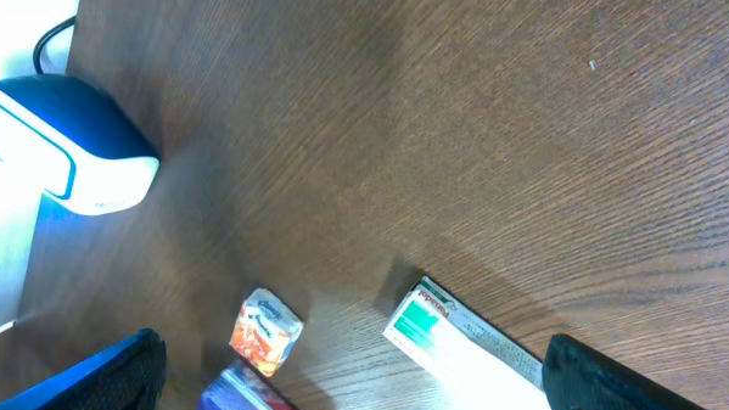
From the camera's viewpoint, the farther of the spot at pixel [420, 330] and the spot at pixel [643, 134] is the spot at pixel [420, 330].
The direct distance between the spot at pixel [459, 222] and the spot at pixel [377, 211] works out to 55 mm.
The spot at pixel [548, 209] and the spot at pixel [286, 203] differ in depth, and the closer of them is the spot at pixel [548, 209].
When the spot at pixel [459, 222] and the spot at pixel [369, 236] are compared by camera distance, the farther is the spot at pixel [369, 236].
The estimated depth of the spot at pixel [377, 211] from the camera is 265 mm.
